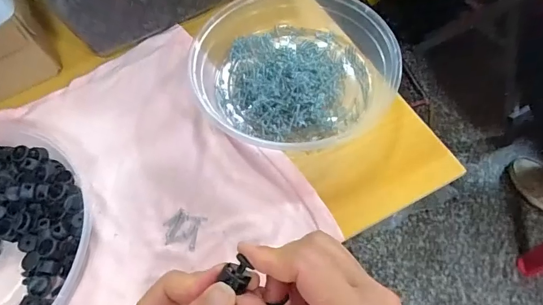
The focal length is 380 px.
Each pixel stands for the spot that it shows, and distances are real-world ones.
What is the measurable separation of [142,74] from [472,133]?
84.4 cm

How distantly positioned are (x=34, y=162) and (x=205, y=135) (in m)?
0.159

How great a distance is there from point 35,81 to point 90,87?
0.064 metres

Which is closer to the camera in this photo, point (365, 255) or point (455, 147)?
point (365, 255)

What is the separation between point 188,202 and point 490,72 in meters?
0.893

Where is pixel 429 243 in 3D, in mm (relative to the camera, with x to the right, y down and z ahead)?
(351, 202, 857)

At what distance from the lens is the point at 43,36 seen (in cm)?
44.9

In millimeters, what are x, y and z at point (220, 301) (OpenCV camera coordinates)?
(-28, 81, 209)

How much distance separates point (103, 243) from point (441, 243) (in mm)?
746

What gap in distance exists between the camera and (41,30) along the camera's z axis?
445 mm

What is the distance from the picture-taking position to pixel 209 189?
1.166 feet

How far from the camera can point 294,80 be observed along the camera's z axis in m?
0.383

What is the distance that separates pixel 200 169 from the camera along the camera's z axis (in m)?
0.366

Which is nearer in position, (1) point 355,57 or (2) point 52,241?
(2) point 52,241

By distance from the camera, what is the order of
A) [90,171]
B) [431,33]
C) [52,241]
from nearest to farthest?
[52,241]
[90,171]
[431,33]

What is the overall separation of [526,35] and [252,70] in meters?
0.760

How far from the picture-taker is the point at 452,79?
104.6cm

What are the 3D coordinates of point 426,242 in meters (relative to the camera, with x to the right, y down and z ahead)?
(0.344, 0.201, 0.858)

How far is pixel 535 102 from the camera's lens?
33.45 inches

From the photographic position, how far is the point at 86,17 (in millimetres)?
384

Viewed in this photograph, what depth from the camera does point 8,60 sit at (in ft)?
1.306

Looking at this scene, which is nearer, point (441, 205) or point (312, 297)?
point (312, 297)

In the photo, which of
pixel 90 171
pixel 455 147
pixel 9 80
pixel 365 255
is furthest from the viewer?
pixel 455 147
